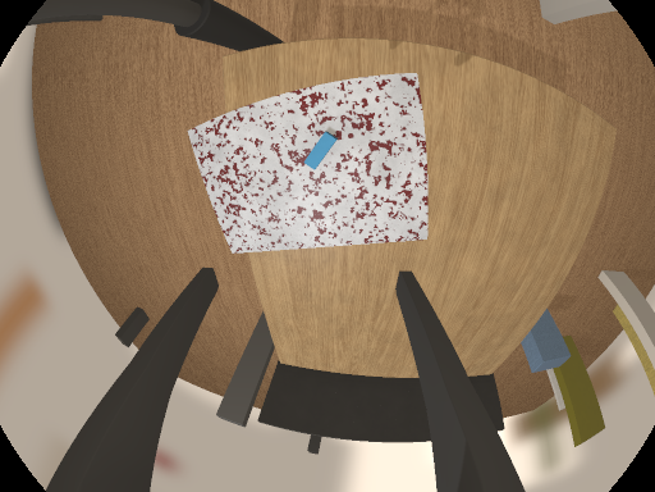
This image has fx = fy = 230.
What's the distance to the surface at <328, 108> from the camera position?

31.9 centimetres

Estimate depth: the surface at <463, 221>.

37.9 centimetres

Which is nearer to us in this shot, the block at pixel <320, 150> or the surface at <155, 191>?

the block at pixel <320, 150>

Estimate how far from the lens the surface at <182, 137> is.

104.0 centimetres

